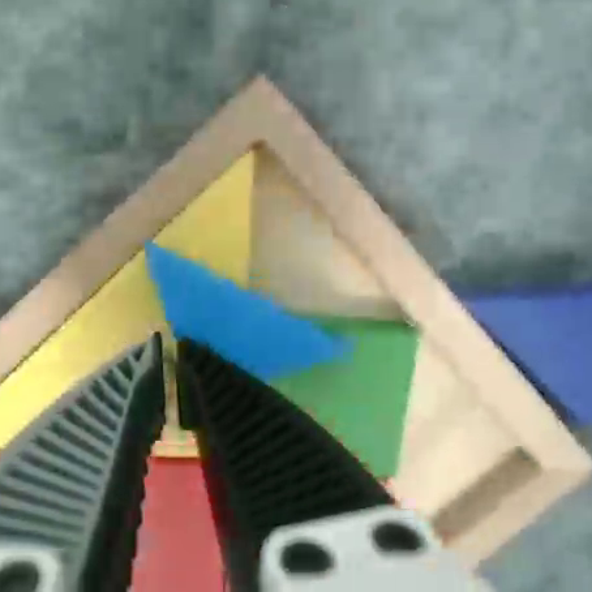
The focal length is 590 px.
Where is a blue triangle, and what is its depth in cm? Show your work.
Pixel: (209, 310)
Opposite edges: (219, 352), (250, 291)
Apparent span = sqrt((250 - 219)**2 + (352 - 291)**2) = 68 px
Real span ~ 1.4 cm
Depth = focal length * real span / apparent span = 590 * 1.4 / 68 = 12.1 cm
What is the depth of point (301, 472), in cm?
8.8
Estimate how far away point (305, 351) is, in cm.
11.7
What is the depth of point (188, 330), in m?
0.117
